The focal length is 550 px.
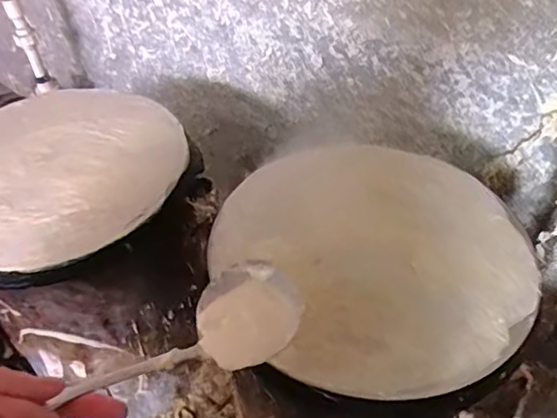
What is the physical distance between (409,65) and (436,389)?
640 mm

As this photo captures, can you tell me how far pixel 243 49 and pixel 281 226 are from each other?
1.915ft

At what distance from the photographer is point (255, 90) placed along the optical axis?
1186 millimetres

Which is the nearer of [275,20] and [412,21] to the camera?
[412,21]

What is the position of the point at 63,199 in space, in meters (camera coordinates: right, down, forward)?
(-0.288, -0.013, 0.732)

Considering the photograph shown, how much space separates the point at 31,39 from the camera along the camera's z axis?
1.140 m

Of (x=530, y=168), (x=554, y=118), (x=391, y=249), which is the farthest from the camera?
(x=530, y=168)

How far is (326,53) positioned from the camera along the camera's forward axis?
3.471 ft

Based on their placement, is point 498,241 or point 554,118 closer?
point 498,241

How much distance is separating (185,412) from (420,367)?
58.0 centimetres

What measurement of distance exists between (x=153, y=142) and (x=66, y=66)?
2.342 feet

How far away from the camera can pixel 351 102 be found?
3.672ft

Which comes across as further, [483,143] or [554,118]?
[483,143]

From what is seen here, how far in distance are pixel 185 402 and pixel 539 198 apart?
0.774m

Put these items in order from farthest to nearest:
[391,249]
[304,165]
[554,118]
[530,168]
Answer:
[530,168] > [554,118] > [304,165] > [391,249]

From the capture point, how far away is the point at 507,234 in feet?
2.216

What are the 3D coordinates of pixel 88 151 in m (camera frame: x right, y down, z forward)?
(-0.277, -0.084, 0.795)

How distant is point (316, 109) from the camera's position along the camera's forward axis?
3.809ft

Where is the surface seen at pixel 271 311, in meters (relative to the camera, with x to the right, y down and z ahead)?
(-0.006, 0.088, 0.477)

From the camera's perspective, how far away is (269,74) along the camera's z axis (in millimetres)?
1137

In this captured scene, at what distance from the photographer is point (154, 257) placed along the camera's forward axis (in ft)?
2.552

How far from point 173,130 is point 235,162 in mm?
507

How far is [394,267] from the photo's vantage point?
2.083ft
